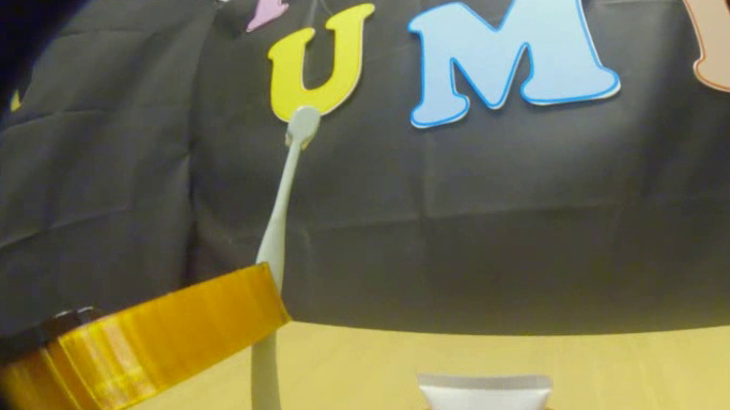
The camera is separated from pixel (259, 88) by 0.85 m.
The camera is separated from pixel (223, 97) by 0.95 m.
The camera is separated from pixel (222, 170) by 0.93 m.
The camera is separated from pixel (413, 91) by 0.59 m.
